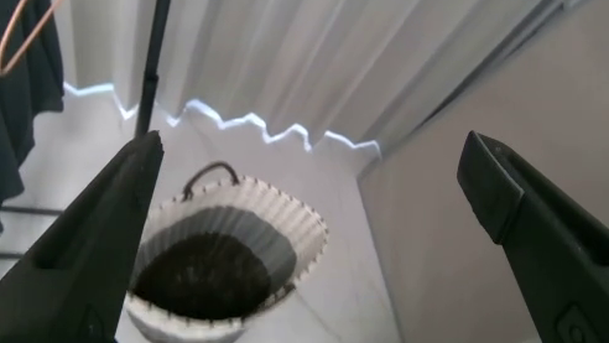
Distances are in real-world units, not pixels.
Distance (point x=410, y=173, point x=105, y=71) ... 1.17 m.
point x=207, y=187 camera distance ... 0.94 m.
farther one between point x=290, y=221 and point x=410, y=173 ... Point x=410, y=173.
